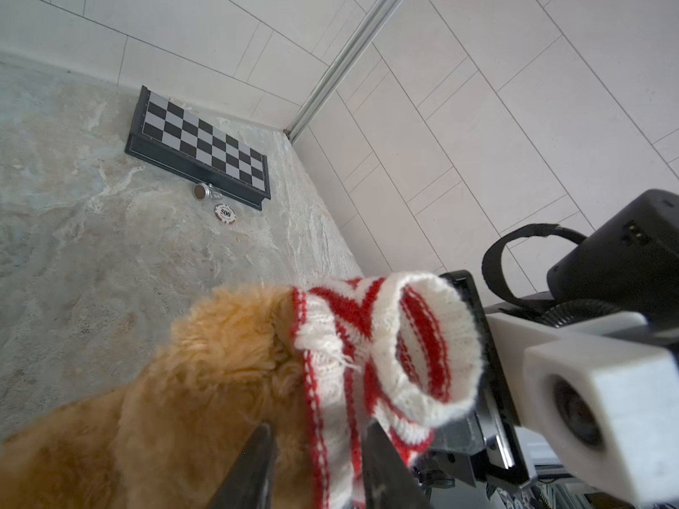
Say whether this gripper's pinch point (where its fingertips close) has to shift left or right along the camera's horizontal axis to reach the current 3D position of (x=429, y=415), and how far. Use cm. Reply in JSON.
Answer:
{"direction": "right", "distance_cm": 3.5}

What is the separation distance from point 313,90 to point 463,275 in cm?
80.5

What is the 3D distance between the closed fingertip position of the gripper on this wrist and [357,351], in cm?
2.9

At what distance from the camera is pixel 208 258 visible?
0.45m

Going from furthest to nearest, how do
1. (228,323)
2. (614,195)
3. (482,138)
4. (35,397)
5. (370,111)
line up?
(370,111) > (482,138) > (614,195) > (35,397) > (228,323)

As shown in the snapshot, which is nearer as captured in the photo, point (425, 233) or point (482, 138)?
point (482, 138)

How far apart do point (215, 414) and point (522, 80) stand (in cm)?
74.9

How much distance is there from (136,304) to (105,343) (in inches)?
2.16

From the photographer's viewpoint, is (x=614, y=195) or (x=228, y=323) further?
(x=614, y=195)

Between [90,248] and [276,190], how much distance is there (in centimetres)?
40.3

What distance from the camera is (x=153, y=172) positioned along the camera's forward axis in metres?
0.45

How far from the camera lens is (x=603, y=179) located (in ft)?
1.86

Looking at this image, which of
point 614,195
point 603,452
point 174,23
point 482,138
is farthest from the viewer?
point 482,138

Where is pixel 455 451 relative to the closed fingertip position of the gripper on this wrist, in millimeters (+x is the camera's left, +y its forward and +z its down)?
(-60, 37, 27)

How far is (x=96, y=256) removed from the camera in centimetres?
33.2

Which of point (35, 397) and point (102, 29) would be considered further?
point (102, 29)

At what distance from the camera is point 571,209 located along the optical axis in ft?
1.95

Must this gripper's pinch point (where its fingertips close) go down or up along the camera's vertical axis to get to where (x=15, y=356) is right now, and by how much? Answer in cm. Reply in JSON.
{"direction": "down", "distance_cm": 3.3}

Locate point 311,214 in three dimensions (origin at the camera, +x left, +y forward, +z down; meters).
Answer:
(0.077, 0.730, -0.093)

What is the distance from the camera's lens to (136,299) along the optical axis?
0.34 meters

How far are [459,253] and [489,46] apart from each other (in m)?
0.40

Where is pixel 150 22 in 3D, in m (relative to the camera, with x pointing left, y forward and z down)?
(0.320, 0.475, -0.365)

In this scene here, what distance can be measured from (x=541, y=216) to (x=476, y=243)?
127mm

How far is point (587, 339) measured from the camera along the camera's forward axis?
0.296 feet

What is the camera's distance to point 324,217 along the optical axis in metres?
0.77

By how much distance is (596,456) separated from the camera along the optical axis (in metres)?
0.08

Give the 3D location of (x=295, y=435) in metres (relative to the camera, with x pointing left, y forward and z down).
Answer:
(0.015, 0.090, 0.056)
